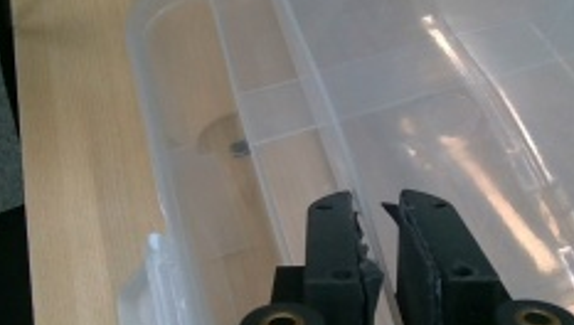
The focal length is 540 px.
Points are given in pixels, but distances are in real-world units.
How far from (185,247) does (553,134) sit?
5.92 inches

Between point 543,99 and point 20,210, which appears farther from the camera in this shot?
point 20,210

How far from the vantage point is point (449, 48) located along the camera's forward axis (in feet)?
0.742

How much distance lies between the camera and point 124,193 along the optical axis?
0.321 metres

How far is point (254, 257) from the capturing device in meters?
0.290

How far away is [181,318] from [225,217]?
0.131 m

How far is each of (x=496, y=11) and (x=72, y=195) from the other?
250mm

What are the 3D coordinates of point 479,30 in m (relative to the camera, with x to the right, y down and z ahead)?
(0.083, -0.057, 0.228)

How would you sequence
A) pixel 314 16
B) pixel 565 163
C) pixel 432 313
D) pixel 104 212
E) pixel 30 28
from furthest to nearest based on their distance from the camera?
1. pixel 30 28
2. pixel 104 212
3. pixel 314 16
4. pixel 565 163
5. pixel 432 313

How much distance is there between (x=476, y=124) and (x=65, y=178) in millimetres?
241

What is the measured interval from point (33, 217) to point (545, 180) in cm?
27.3

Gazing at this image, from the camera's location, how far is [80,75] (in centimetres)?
37.6

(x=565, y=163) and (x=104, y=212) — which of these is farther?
(x=104, y=212)

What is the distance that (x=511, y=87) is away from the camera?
0.219 metres

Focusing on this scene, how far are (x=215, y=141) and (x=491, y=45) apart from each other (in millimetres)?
174

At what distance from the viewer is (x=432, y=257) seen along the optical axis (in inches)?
3.03

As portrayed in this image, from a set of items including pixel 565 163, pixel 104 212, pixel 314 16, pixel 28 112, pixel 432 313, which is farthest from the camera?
pixel 28 112

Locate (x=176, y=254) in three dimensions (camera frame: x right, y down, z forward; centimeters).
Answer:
(-3.8, 3.3, 18.9)

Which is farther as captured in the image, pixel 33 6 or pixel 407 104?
pixel 33 6

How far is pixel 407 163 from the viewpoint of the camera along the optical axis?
0.206 metres

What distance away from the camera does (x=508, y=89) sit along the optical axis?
8.60 inches

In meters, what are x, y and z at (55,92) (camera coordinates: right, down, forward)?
(-0.151, -0.046, 0.370)

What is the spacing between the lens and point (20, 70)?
1.258 ft
